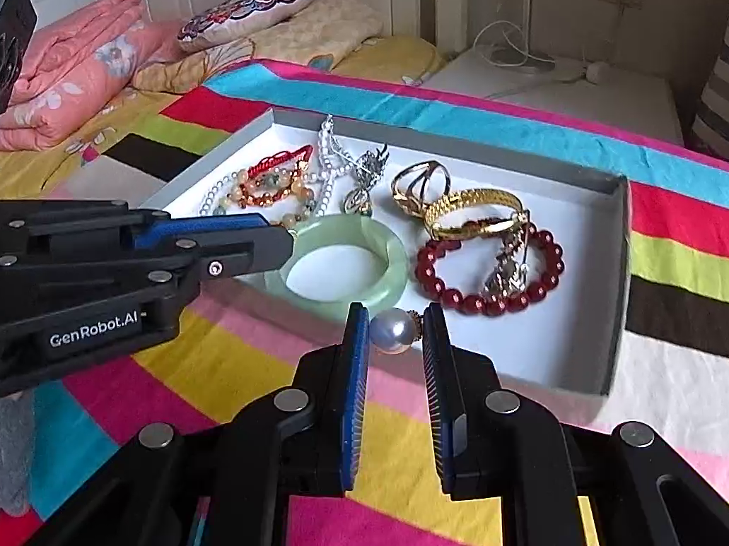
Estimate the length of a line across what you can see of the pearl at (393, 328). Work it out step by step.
True size ≈ 1.3 cm
Opposite edges: (393, 308), (393, 353)
Size in pixels = 353 - 308 = 45 px
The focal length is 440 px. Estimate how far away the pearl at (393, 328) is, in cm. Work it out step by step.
Distance = focal length · true size / size in pixels = 440 · 1.3 / 45 = 12.7 cm
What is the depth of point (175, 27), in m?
1.174
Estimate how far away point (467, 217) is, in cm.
27.4
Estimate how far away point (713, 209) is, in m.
0.271
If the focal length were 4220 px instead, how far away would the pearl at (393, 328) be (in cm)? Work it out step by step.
Distance = focal length · true size / size in pixels = 4220 · 1.3 / 45 = 121.9 cm
